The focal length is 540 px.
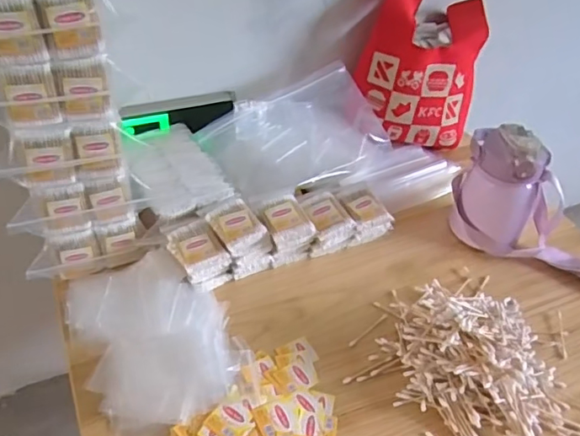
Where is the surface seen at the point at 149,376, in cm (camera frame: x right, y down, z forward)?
(-15.7, 17.7, 60.1)

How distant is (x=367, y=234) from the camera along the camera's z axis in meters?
0.77

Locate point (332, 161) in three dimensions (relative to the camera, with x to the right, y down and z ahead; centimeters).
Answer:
(6.6, -8.8, 84.1)

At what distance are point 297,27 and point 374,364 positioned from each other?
1.827 feet

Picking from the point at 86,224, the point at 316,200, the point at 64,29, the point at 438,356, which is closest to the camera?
the point at 64,29

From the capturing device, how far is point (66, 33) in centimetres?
55.6

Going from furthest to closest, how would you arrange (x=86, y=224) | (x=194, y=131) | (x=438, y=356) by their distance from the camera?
(x=194, y=131)
(x=86, y=224)
(x=438, y=356)

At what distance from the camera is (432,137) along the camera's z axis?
3.144 ft

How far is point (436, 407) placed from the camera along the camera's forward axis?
23.46 inches

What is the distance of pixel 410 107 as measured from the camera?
2.965ft

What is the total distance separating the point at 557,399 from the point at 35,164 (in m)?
0.66

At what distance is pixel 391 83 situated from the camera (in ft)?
2.93

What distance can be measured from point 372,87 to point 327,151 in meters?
0.17

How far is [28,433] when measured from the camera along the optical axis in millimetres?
1010

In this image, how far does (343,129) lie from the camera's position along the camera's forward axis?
89.2 cm

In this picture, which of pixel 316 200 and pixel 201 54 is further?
pixel 201 54

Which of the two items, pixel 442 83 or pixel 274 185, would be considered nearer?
pixel 274 185

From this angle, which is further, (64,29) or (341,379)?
(341,379)

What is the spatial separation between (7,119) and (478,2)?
0.76m

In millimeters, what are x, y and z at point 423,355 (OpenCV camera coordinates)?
(155, 160, 630)

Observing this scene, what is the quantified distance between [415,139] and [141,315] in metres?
0.57

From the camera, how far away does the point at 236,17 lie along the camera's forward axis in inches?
33.51

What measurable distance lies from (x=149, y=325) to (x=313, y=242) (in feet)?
0.82
